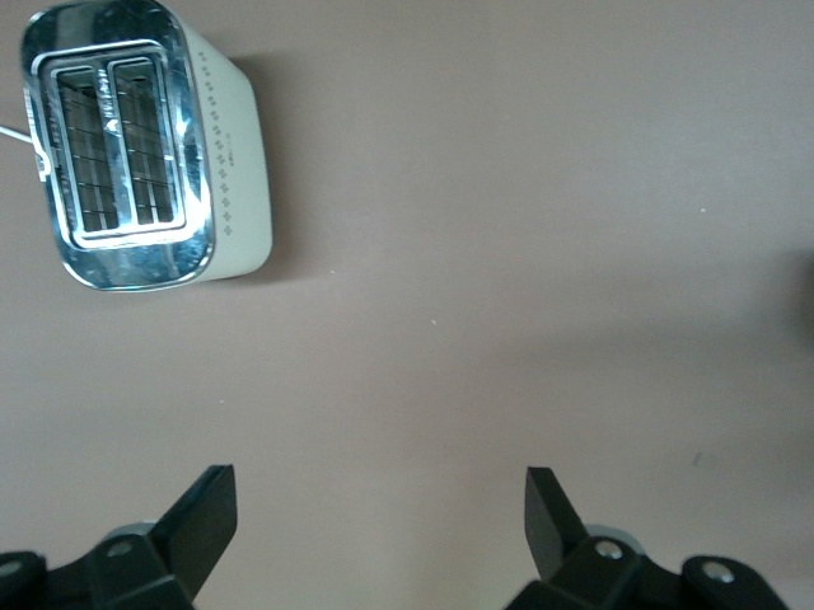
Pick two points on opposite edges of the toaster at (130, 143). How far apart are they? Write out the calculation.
True size ≈ 21.3 cm
Endpoints: (36, 159), (258, 122)
Apparent size = √((258 - 36)² + (159 - 122)²) = 225 px
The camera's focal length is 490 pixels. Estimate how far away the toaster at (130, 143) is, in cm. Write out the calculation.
Distance = focal length · true size / apparent size = 490 · 21.3 / 225 = 46.4 cm
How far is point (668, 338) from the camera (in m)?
0.60
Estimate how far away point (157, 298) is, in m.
0.63
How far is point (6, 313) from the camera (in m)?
0.65
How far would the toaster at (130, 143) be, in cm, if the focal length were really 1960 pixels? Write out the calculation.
Distance = focal length · true size / apparent size = 1960 · 21.3 / 225 = 185.5 cm
